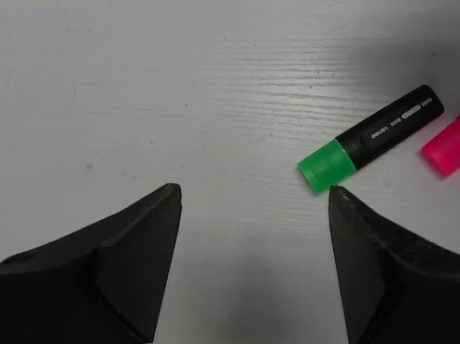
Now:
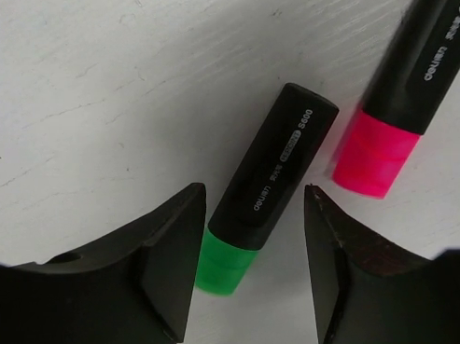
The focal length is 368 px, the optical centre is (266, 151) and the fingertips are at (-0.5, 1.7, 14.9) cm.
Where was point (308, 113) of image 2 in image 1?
[429, 100]
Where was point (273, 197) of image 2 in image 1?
[386, 136]
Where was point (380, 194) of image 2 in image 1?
[446, 174]
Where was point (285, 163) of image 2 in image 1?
[404, 120]
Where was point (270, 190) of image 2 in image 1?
[387, 130]
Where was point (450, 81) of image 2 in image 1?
out of view
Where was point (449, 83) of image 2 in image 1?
out of view
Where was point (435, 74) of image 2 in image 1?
out of view
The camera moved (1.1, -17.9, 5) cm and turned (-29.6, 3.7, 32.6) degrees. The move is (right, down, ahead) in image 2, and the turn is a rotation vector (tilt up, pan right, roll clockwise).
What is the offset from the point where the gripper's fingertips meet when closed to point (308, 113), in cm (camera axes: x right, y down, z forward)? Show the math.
Same point in image 1: (429, 100)
Lens distortion: small
With the camera's turn undone = (429, 100) rotated by (29.6, -3.7, -32.6) degrees = (317, -225)
Disparity in y = -225 - 113 = -338 px
Pixels from centre = -225 - 151 = -376 px
Depth = (focal length × move down - pixels from centre × move ahead) / disparity = (368 × (-17.9) - (-376) × 5) / (-338) = (-6587.2 - (-1880)) / (-338) = -4707.2 / (-338) = 13.9 cm
Right of the camera = (x - centre x) × depth / focal length = (308 - 266) × 13.9 / 368 = 1.6 cm
Down from the camera = (y - centre y) × depth / focal length = (113 - 151) × 13.9 / 368 = -1.4 cm
Offset = (right, down, depth) - fingertips = (1.6, -1.4, 13.9) - (-0.5, 1.7, 14.9) = (2.1, -3.1, -1.0) cm
Between the fingers? no
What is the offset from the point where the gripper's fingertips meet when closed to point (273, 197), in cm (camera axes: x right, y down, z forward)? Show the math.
Same point in image 1: (386, 136)
Lens distortion: small
With the camera's turn undone = (386, 136) rotated by (29.6, -3.7, -32.6) degrees = (291, -140)
Disparity in y = -140 - 197 = -337 px
Pixels from centre = -140 - 151 = -291 px
Depth = (focal length × move down - pixels from centre × move ahead) / disparity = (368 × (-17.9) - (-291) × 5) / (-337) = (-6587.2 - (-1455)) / (-337) = -5132.2 / (-337) = 15.2 cm
Right of the camera = (x - centre x) × depth / focal length = (273 - 266) × 15.2 / 368 = 0.3 cm
Down from the camera = (y - centre y) × depth / focal length = (197 - 151) × 15.2 / 368 = 1.9 cm
Offset = (right, down, depth) - fingertips = (0.3, 1.9, 15.2) - (-0.5, 1.7, 14.9) = (0.8, 0.2, 0.3) cm
Between the fingers? yes
